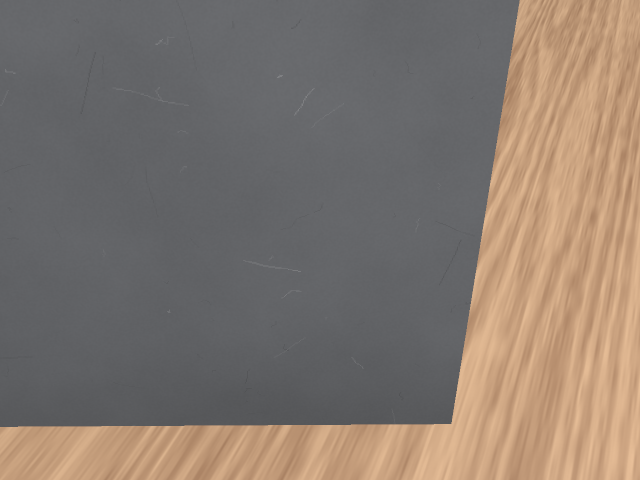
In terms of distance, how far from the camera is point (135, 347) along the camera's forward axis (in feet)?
1.009

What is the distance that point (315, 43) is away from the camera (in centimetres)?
25.7

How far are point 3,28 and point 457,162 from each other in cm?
12.6

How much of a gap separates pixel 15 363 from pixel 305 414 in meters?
0.094

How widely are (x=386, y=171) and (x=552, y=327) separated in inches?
5.31

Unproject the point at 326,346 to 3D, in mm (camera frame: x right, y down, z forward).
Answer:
(2, 33, 312)

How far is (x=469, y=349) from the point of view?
1.205 ft

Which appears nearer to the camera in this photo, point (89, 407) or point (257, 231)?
point (257, 231)

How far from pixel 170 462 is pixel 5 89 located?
126 millimetres

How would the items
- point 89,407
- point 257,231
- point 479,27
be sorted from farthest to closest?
point 89,407 → point 257,231 → point 479,27

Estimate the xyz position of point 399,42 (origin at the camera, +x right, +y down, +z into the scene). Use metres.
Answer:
(0.021, -0.051, 0.259)

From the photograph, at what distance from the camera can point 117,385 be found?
31.5 cm

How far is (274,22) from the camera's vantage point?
0.832ft

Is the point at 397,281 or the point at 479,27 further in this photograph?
the point at 397,281

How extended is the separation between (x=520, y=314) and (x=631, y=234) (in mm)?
88

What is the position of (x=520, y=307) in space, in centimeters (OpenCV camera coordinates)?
(7.9, 2.7, 39.1)

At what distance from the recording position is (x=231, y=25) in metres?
0.253

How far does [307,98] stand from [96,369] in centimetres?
11.3

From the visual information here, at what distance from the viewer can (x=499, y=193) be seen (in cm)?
46.8

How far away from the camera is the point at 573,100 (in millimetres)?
563

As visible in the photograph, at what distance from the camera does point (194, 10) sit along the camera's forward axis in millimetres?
251

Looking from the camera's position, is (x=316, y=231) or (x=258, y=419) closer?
(x=316, y=231)

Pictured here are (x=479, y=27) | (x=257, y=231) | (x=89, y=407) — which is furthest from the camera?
(x=89, y=407)
